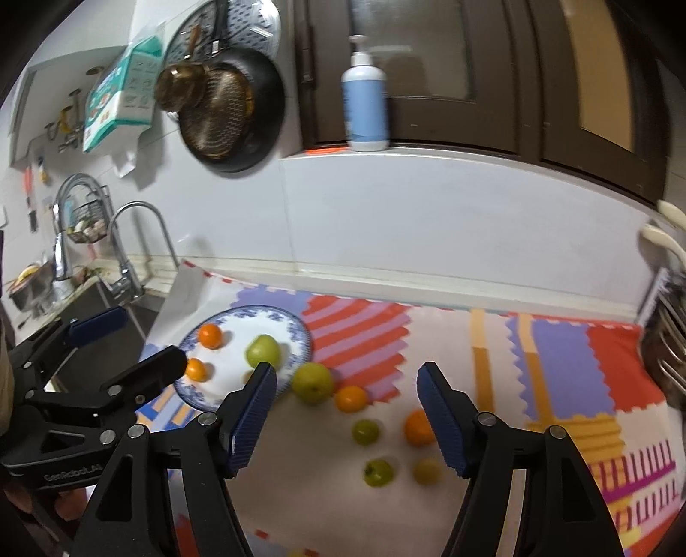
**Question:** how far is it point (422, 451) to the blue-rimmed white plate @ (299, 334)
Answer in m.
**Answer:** around 0.234 m

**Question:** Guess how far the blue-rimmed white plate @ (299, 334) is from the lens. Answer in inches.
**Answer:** around 15.0 in

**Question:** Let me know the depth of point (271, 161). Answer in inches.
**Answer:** around 14.5 in

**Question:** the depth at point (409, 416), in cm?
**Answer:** around 24.5 cm

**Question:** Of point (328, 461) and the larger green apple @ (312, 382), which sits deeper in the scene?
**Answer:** the larger green apple @ (312, 382)

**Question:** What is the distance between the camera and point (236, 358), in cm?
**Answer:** around 35.5 cm

